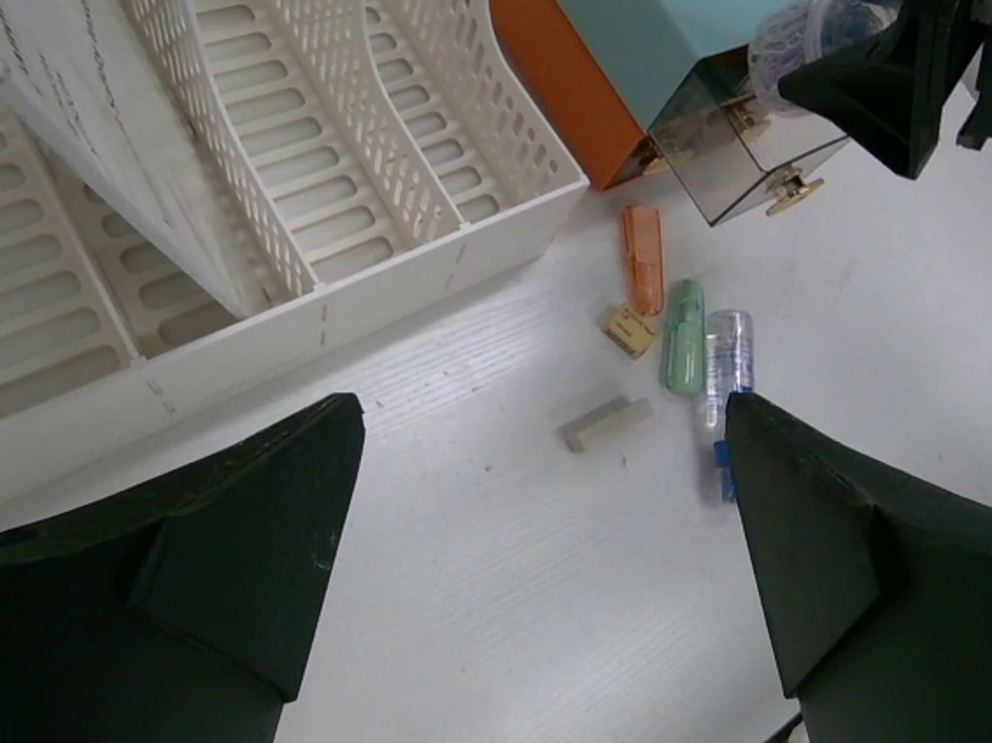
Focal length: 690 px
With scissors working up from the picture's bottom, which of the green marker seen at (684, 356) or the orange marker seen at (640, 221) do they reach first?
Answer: the green marker
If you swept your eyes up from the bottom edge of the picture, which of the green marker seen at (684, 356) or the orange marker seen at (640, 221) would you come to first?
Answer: the green marker
